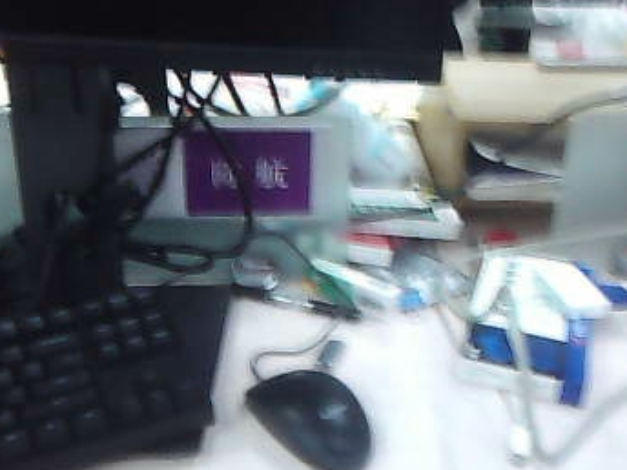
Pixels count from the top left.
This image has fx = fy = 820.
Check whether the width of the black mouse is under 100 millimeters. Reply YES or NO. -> YES
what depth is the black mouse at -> approx. 567 millimeters
